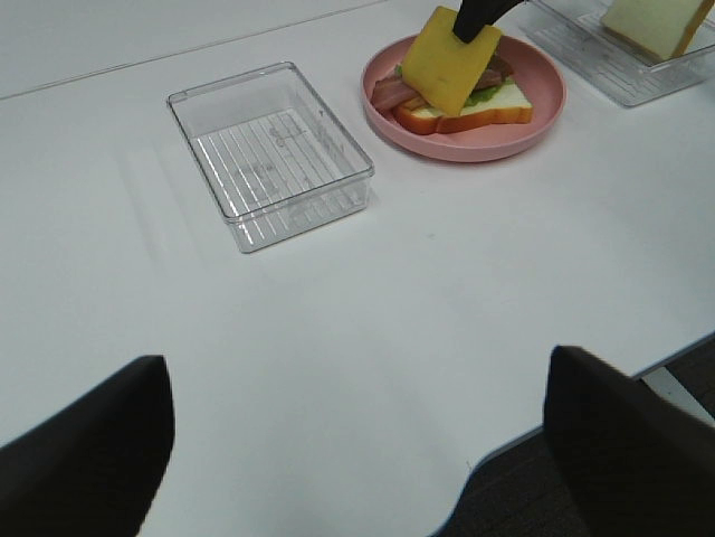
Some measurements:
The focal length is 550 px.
Is pixel (298, 303) more in the foreground than pixel (292, 422)?

No

Is pixel (674, 351) more in the foreground than pixel (587, 188)?

Yes

Is pixel (285, 499) more in the foreground than pixel (385, 244)?

Yes

Distance of pixel (250, 260) from the lens, in inches? No need to be exact. Tell me briefly.

Close to 18 inches.

Please compute the straight-line distance between pixel (298, 303) and pixel (292, 422). Answer in inches. No need to be exact. Answer in a sentence.

I get 4 inches.

